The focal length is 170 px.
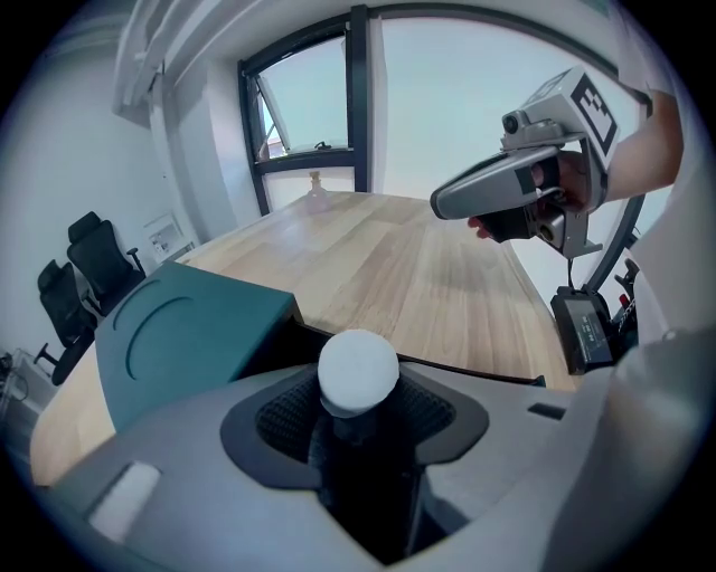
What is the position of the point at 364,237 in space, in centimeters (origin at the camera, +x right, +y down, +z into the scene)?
(1.5, -9.4, 33.9)

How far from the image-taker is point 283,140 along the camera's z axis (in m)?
1.153

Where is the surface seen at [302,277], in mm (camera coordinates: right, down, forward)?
(-80, -8, 243)

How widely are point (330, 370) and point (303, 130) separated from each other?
1.662 meters

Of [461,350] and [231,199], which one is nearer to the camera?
[461,350]

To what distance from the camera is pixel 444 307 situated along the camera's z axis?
0.192 metres

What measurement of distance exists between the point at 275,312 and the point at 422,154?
41.46 inches

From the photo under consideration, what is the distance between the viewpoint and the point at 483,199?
0.322 ft

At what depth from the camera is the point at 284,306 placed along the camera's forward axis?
0.355 ft

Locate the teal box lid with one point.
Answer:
(189, 329)

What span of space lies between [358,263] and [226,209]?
4.779ft

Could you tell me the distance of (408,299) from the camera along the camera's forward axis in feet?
0.671

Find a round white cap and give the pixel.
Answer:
(359, 364)

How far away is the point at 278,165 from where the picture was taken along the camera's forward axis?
3.364 ft

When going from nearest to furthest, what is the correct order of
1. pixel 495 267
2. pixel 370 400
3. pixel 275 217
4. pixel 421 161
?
pixel 370 400, pixel 495 267, pixel 275 217, pixel 421 161

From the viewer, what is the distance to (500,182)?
8.5 cm

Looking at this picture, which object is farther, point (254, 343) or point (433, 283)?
point (433, 283)

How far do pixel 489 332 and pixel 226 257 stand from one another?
46.1cm

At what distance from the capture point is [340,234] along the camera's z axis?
1.169 ft
